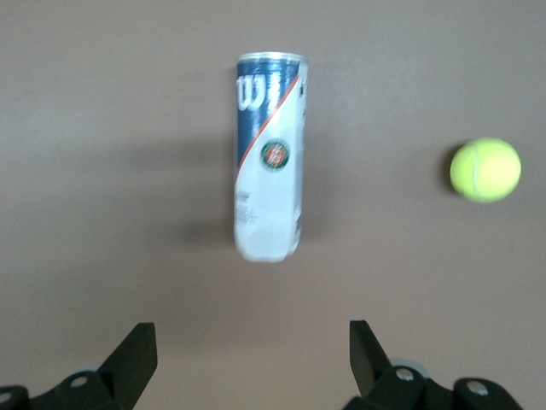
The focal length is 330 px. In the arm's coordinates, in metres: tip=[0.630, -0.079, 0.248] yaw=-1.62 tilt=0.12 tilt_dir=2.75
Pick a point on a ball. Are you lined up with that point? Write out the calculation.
Ball: at (486, 166)
Where the gripper would land: (269, 224)
Gap right in the picture ~ 0.226 m
Gap up in the picture ~ 0.055 m
Picture right, in the arm's axes = (cos(yaw), sin(yaw)) = (cos(-1.62), sin(-1.62)) = (-0.049, -0.999)
Picture up, in the arm's axes = (-sin(yaw), cos(yaw)) = (0.999, -0.049)
Move = gap right * picture right + gap up * picture up = 0.226 * (-0.049, -0.999) + 0.055 * (0.999, -0.049) = (0.044, -0.228) m
Goal = tip + move = (0.630, -0.079) + (0.044, -0.228) = (0.674, -0.307) m
Distance to move = sqrt(0.044**2 + (-0.228)**2) = 0.232 m
Lined up (within 0.02 m)? 0.232 >= 0.02, so no
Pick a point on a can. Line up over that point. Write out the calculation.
Can: at (271, 79)
Where the gripper would land: (269, 224)
Gap right in the picture ~ 0.005 m
Gap up in the picture ~ 0.140 m
Picture right, in the arm's axes = (cos(yaw), sin(yaw)) = (cos(-1.62), sin(-1.62)) = (-0.049, -0.999)
Picture up, in the arm's axes = (-sin(yaw), cos(yaw)) = (0.999, -0.049)
Move = gap right * picture right + gap up * picture up = 0.005 * (-0.049, -0.999) + 0.140 * (0.999, -0.049) = (0.140, -0.012) m
Goal = tip + move = (0.630, -0.079) + (0.140, -0.012) = (0.770, -0.091) m
Distance to move = sqrt(0.140**2 + (-0.012)**2) = 0.141 m
Lined up already (within 0.02 m)? 0.141 >= 0.02, so no
